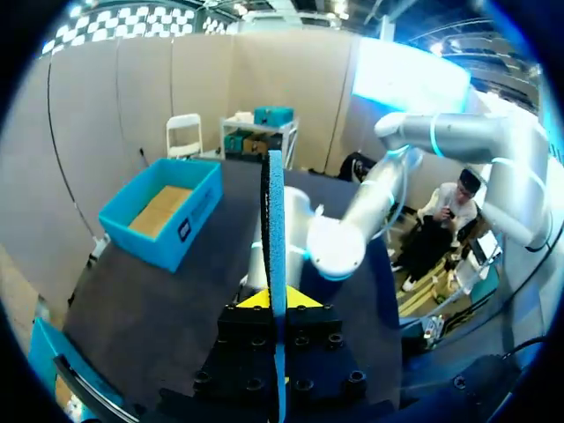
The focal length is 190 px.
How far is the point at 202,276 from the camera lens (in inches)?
17.73

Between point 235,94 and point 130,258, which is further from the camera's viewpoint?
point 235,94

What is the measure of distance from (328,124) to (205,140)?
1702mm

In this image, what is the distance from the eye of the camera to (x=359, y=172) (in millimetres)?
1455

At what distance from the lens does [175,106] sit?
68.97 inches

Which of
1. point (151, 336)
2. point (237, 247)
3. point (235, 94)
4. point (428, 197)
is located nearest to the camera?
point (151, 336)

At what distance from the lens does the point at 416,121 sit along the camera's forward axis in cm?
30.4

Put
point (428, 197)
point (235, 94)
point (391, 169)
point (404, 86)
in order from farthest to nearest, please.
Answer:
1. point (235, 94)
2. point (428, 197)
3. point (404, 86)
4. point (391, 169)

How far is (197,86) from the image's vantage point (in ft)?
5.863

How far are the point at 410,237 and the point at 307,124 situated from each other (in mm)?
1787

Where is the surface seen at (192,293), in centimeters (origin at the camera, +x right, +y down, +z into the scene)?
(-22.5, 19.7, 40.9)

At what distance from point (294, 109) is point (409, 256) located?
2.013 metres

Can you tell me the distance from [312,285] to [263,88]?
7.662 ft

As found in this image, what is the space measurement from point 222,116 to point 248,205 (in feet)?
7.477

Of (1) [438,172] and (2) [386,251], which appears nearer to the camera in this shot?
(2) [386,251]

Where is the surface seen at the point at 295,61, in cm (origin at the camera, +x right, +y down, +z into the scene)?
(17.1, -176.4, 158.2)

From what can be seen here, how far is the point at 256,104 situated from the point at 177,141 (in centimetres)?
117.1

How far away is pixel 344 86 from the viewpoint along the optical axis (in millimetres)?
1582

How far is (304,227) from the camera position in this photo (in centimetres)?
33.0

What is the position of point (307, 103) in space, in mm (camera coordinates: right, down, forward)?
(308, -1308, 1877)

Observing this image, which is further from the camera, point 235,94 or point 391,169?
point 235,94

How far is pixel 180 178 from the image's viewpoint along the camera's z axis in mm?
683

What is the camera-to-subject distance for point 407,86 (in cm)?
98.6
